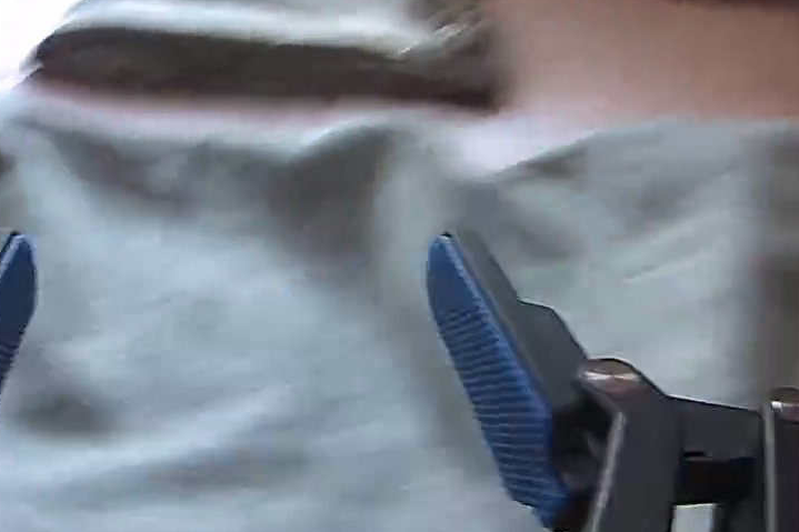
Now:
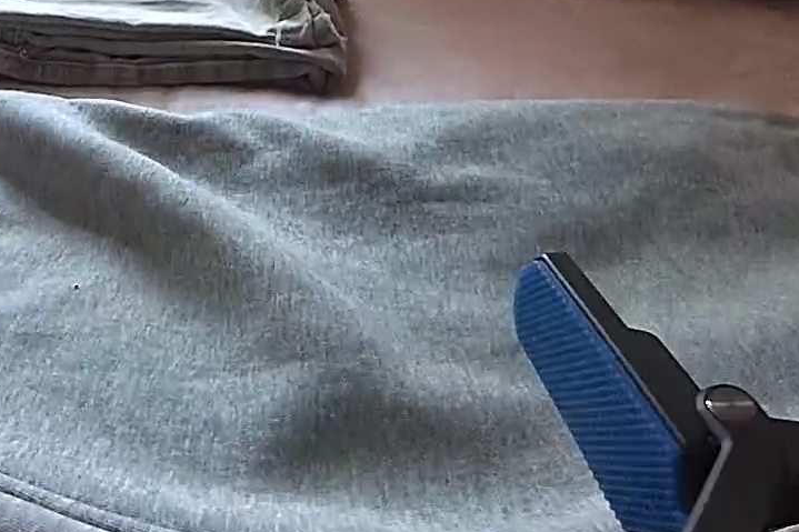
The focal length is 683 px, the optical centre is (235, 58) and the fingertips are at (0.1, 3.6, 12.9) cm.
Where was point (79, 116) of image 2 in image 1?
[216, 130]
